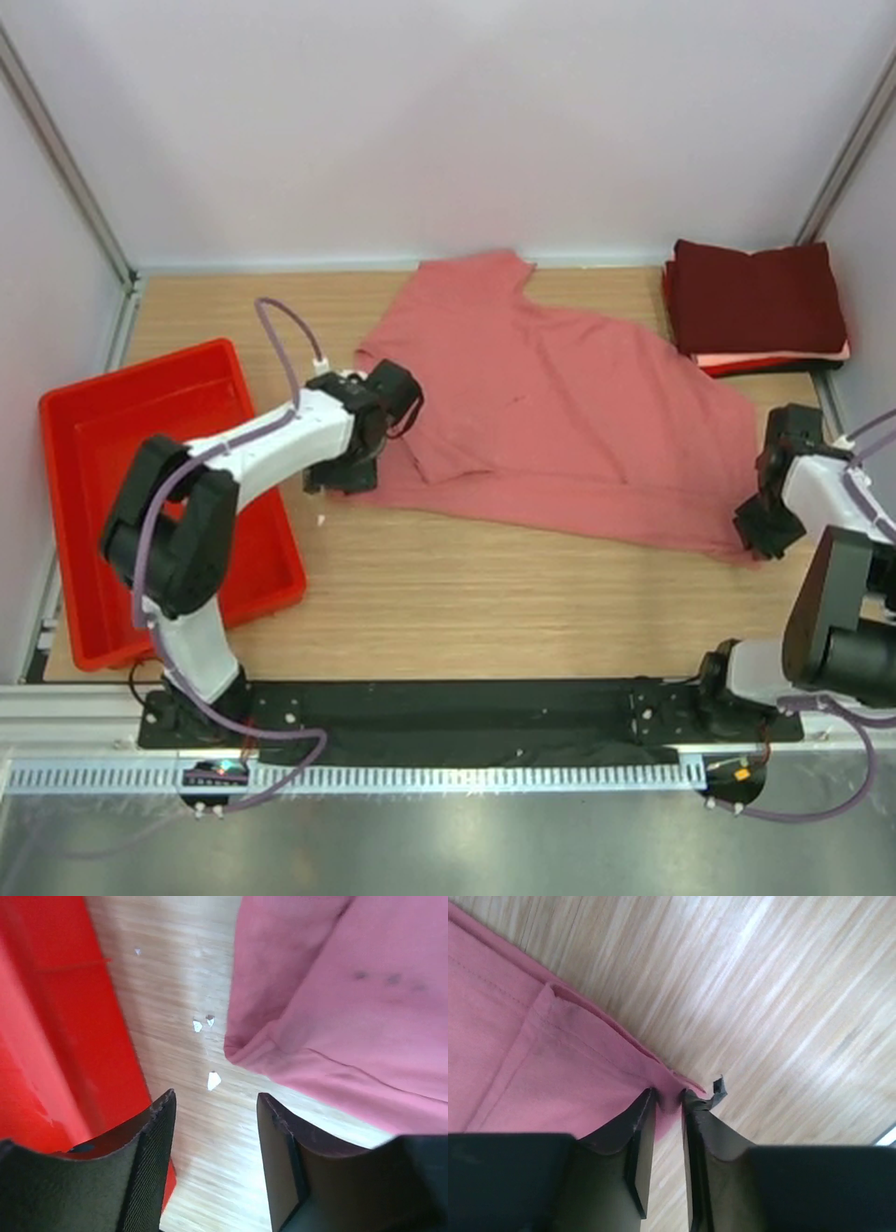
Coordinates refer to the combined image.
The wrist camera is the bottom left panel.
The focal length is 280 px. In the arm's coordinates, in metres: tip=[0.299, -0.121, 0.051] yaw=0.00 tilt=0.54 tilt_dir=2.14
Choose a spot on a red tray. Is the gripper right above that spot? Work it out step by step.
Red tray: pixel (49, 1036)
Where the gripper would land: (238, 1067)
Gap right in the picture ≈ -0.071 m
Gap up in the picture ≈ 0.039 m
Picture right, in the arm's axes = (cos(yaw), sin(yaw)) = (cos(0.00), sin(0.00)) = (1.000, 0.000)
Picture up, in the arm's axes = (-sin(yaw), cos(yaw)) = (0.000, 1.000)
Move = gap right × picture right + gap up × picture up = -0.071 × (1.000, 0.000) + 0.039 × (0.000, 1.000) = (-0.071, 0.039) m
New position = tip + move = (0.299, -0.121) + (-0.071, 0.039) = (0.228, -0.082) m
Length of the move = √((-0.071)² + 0.039²) = 0.081 m
Lined up (within 0.02 m)? 0.081 ≥ 0.02, so no
